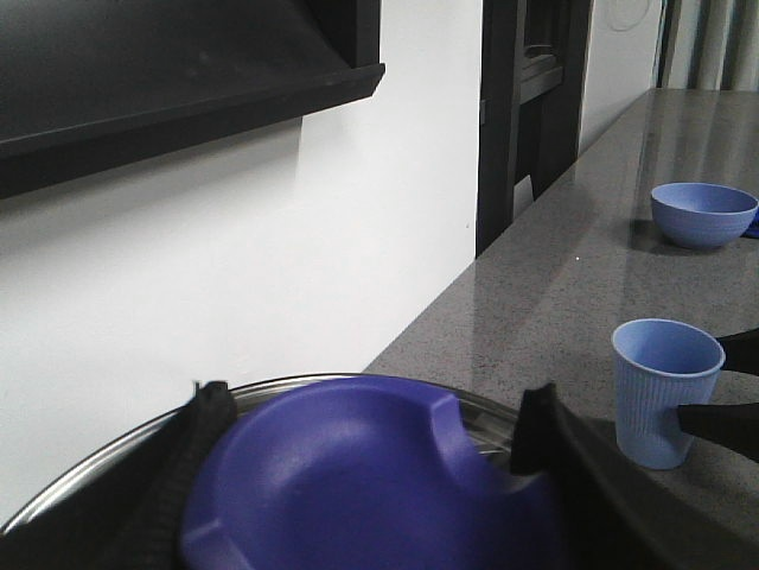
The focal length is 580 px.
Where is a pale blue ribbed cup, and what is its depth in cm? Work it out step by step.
Location: (668, 361)
Opposite edges: (668, 320), (668, 468)
Size in the image = 468 - 320 = 148 px
Real size ≈ 12.1 cm
Distance = focal length · real size / size in the image = 580 · 12.1 / 148 = 47.4 cm
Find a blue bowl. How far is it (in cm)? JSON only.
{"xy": [702, 216], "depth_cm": 81.9}
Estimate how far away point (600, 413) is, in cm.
55.9
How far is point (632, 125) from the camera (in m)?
1.644
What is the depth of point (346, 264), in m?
0.552
